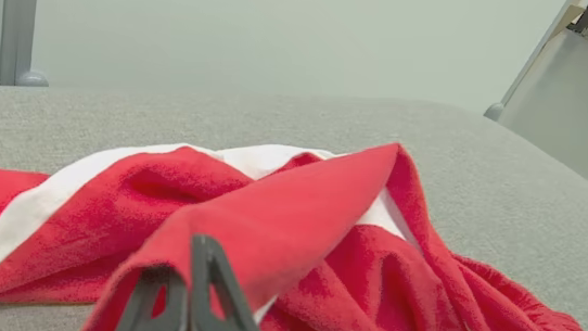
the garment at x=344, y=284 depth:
203 millimetres
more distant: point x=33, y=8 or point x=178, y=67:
point x=178, y=67
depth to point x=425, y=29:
975 millimetres
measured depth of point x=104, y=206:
183 millimetres
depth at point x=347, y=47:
902 millimetres
